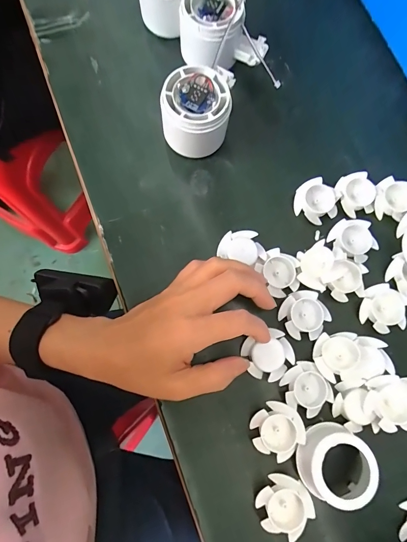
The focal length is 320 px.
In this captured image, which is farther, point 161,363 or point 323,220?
point 323,220

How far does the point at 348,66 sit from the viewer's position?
0.34m

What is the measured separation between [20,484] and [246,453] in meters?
0.16

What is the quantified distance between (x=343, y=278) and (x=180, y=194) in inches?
6.60

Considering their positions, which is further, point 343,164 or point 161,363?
point 343,164

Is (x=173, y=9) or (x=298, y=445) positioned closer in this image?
(x=298, y=445)

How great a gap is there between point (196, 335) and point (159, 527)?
36.3 centimetres

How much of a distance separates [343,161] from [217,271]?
6.90 inches

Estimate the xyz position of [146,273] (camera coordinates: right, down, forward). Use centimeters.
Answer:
(-5.1, 0.2, 28.2)

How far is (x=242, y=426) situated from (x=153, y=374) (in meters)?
0.09

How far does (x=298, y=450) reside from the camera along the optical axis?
9.78 inches

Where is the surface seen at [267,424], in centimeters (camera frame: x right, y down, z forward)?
(5.1, 12.4, 25.5)

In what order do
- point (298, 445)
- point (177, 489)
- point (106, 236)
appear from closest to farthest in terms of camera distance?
1. point (298, 445)
2. point (106, 236)
3. point (177, 489)

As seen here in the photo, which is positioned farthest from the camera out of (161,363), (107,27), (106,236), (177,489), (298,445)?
(177,489)

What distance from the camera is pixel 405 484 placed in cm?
25.4

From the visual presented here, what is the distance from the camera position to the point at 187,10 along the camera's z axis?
0.919 ft

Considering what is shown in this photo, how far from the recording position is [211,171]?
11.86 inches

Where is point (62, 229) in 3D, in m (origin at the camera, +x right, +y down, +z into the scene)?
(-0.399, -0.119, 0.894)

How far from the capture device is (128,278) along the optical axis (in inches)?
11.00

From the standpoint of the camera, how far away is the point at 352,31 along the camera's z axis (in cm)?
35.7

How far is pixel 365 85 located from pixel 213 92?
0.597 feet

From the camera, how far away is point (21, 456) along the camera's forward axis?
0.20 meters

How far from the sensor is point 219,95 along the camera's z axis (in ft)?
0.86
